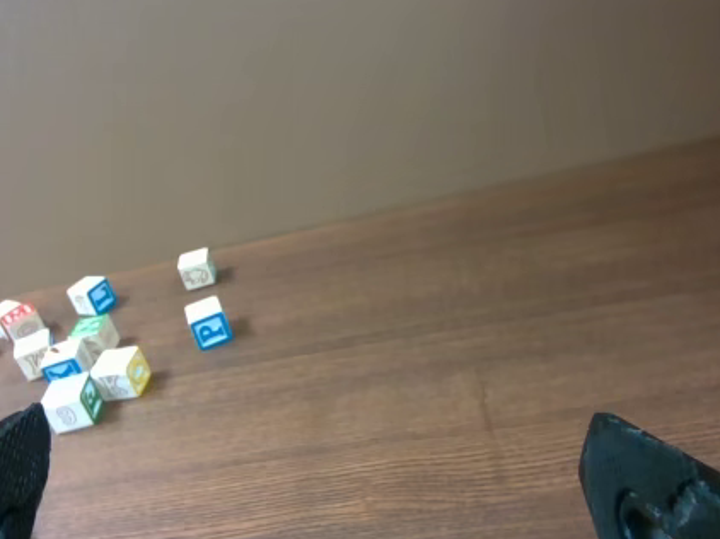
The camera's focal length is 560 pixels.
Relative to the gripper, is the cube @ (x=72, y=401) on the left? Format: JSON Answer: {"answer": true}
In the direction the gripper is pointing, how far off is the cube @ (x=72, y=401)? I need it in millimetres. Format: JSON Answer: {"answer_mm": 239}
